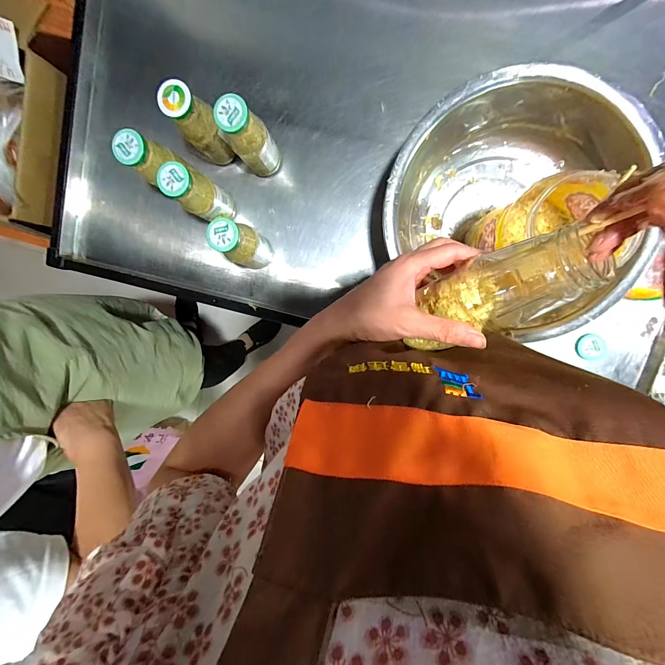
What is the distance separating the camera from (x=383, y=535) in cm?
12.5

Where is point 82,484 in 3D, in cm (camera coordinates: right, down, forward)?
(-33.6, 20.4, 42.8)

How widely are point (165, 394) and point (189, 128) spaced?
1.751 feet

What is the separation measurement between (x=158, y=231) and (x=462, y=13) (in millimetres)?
679

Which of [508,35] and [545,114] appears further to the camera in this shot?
[508,35]

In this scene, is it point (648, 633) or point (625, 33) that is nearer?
point (648, 633)

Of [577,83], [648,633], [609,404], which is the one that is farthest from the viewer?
[577,83]

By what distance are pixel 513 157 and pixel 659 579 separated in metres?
0.64

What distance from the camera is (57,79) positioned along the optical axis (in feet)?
1.92

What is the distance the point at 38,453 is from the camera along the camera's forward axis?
1.510 ft

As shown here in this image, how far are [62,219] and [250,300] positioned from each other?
0.42 meters

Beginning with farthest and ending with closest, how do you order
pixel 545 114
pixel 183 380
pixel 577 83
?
pixel 183 380 > pixel 545 114 > pixel 577 83

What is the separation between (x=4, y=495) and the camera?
0.40 meters

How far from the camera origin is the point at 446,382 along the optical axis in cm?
18.8

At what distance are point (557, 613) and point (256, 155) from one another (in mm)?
596

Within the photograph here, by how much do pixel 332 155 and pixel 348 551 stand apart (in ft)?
2.08

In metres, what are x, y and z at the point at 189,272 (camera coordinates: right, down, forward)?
(-0.295, -0.123, 0.656)

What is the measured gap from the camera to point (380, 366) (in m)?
0.20

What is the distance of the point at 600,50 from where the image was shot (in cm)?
52.7

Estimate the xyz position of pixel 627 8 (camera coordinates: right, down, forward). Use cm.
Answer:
(47.3, -52.0, 51.1)

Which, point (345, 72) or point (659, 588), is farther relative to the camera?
point (345, 72)

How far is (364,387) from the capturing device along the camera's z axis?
180 mm

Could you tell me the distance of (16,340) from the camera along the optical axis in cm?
46.4
